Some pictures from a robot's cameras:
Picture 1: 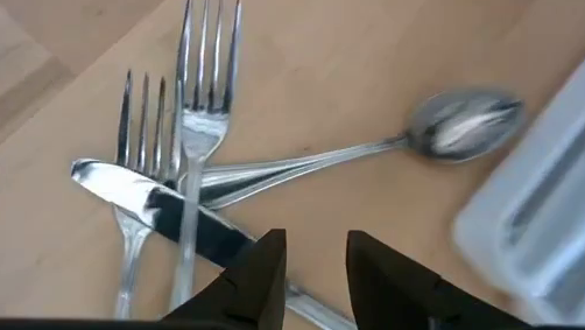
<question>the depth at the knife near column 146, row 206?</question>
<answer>16.6 centimeters.</answer>
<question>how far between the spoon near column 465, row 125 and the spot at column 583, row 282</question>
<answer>11.0 centimeters.</answer>
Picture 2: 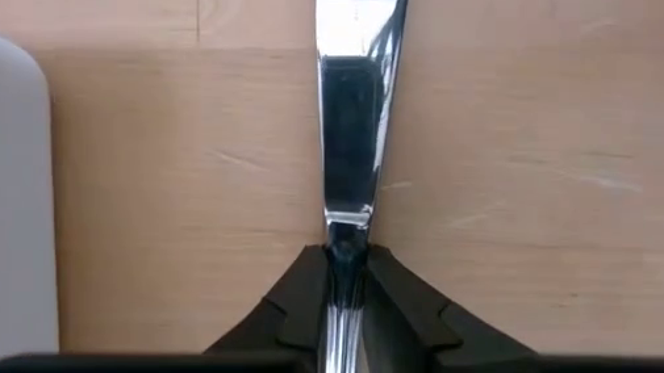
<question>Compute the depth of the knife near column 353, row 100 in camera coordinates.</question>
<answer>10.0 centimeters.</answer>
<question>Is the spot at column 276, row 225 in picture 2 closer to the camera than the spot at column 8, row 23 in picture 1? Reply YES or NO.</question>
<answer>YES.</answer>
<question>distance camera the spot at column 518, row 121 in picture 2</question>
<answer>10.7 centimeters.</answer>
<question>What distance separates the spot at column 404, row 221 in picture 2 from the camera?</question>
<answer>11.3 centimeters.</answer>
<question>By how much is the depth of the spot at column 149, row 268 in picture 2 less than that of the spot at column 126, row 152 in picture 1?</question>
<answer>4.6 centimeters.</answer>
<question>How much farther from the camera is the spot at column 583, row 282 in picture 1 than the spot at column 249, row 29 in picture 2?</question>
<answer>10.4 centimeters.</answer>
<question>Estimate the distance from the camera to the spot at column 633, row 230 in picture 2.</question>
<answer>10.9 centimeters.</answer>
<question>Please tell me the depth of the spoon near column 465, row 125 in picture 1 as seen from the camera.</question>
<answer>21.0 centimeters.</answer>
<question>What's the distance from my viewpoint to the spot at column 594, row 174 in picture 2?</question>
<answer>10.8 centimeters.</answer>
